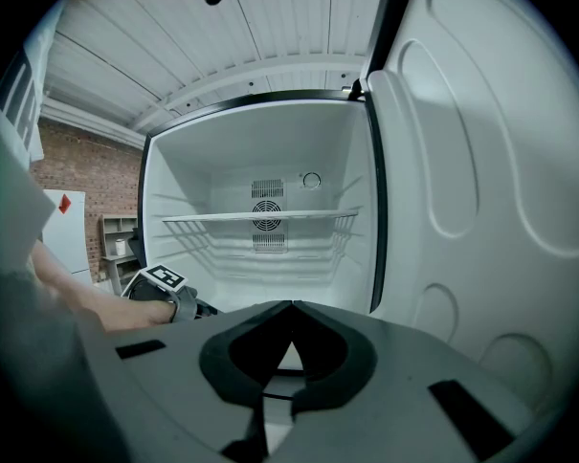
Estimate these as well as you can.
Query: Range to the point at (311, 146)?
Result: It's 26.7 centimetres away.
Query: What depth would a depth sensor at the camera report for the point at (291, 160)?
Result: About 33.2 centimetres.
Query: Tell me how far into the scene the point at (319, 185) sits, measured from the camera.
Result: That's 37.1 centimetres.
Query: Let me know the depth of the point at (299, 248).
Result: It's 39.1 centimetres away.
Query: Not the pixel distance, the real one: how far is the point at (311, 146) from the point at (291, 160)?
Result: roughly 7.7 centimetres
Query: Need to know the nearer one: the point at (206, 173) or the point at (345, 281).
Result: That would be the point at (345, 281).
